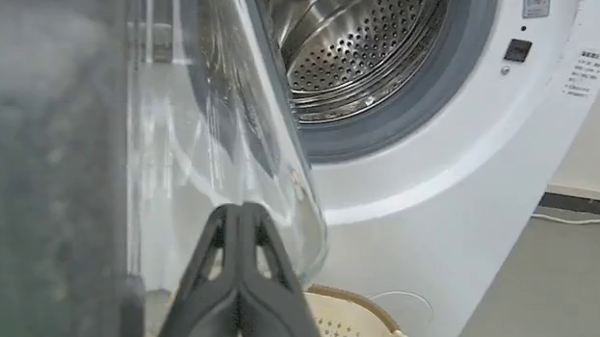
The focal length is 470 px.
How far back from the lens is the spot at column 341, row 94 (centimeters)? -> approx. 56.4 centimeters
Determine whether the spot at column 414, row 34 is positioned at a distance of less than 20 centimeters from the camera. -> no
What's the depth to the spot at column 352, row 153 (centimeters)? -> approx. 57.2 centimeters
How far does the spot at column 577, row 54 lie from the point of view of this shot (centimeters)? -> approx. 50.5 centimeters
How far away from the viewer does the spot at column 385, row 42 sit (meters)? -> approx. 0.554 meters
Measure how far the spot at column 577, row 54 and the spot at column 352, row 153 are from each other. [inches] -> approx. 9.8 inches
